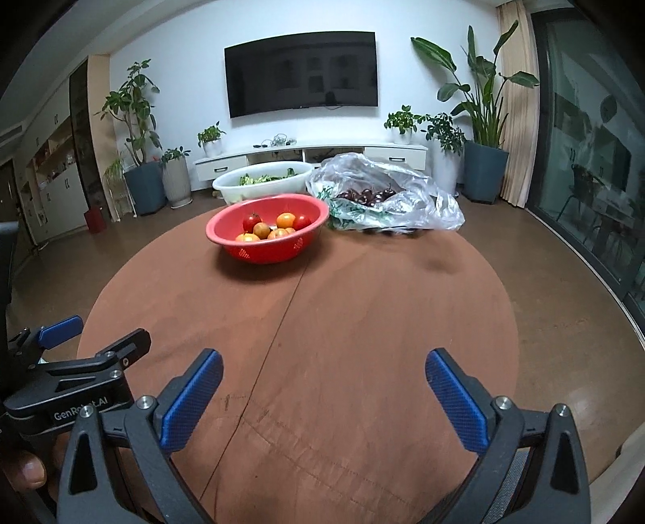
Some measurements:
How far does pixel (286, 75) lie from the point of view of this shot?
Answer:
around 160.3 centimeters
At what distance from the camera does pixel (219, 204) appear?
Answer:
around 200.2 centimeters
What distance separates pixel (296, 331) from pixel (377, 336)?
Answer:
around 8.5 centimeters
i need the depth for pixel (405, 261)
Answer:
around 35.1 centimeters
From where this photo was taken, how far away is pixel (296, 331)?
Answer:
around 25.6 centimeters
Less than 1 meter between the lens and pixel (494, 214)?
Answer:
no
